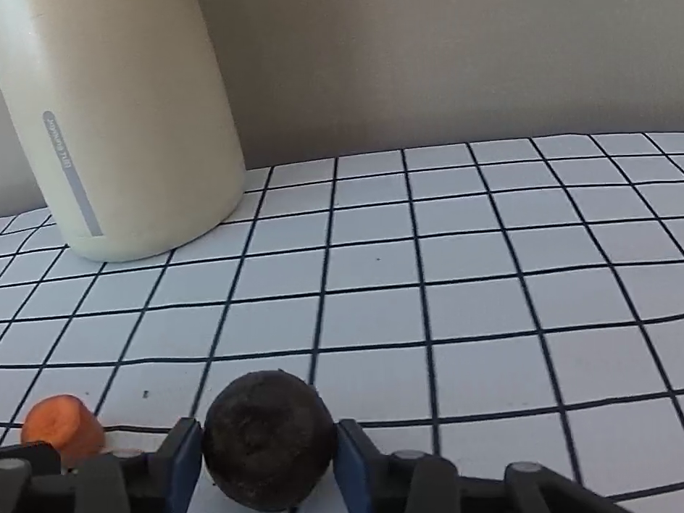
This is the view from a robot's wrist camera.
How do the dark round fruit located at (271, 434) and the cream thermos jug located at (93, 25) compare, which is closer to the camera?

dark round fruit

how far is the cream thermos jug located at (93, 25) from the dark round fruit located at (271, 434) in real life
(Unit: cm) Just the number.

22.3

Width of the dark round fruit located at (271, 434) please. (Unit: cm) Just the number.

3.5

